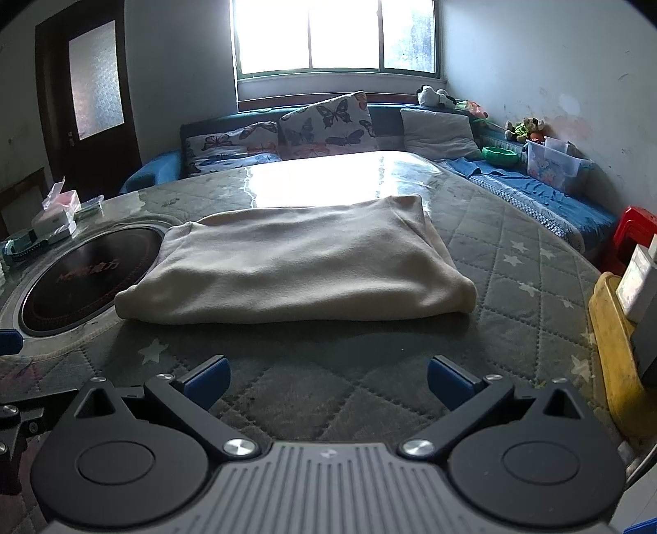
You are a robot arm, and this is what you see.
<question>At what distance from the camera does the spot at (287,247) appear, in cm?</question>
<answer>25.1 centimeters</answer>
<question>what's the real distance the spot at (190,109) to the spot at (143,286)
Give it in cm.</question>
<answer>213.3 centimeters</answer>
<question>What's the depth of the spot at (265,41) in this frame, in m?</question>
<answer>2.104 meters</answer>
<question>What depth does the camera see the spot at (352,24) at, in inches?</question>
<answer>84.7 inches</answer>
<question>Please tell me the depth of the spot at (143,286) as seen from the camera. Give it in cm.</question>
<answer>20.6 centimeters</answer>
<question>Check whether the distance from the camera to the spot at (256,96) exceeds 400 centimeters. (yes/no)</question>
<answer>No</answer>
